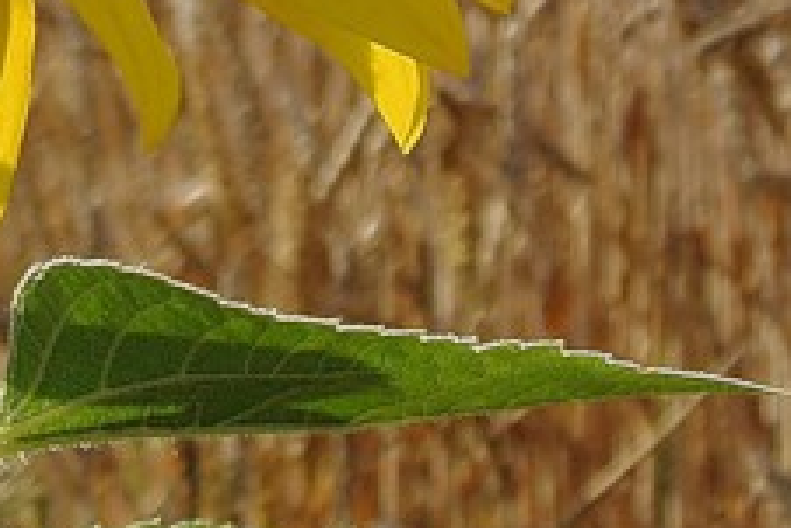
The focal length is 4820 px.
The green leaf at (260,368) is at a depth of 52.2 centimetres.
